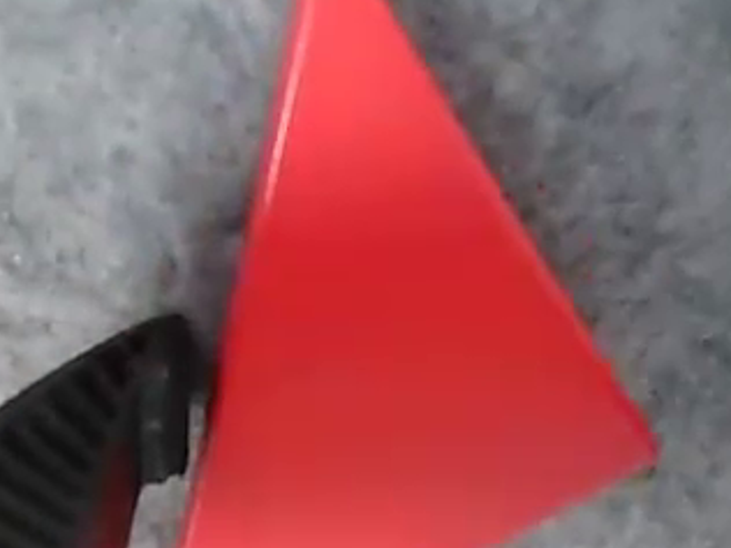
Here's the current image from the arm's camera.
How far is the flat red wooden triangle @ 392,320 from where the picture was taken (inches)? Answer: 4.3 inches.
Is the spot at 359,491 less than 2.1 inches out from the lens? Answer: No.
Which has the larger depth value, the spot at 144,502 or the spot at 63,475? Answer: The spot at 144,502.
